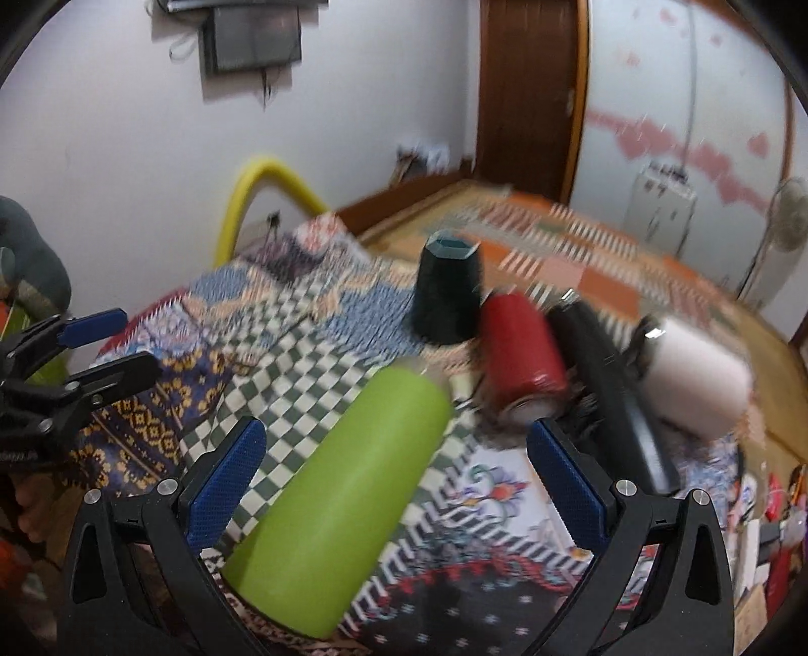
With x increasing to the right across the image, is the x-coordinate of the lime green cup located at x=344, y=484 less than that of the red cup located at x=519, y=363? yes
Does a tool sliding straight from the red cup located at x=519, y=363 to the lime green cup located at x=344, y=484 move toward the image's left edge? yes
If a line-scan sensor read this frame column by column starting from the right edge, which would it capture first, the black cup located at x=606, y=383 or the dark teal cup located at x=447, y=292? the black cup
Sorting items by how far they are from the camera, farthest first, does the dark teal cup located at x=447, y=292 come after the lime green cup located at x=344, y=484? no
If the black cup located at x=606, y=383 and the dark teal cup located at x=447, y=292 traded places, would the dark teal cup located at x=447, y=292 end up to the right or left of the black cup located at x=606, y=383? right
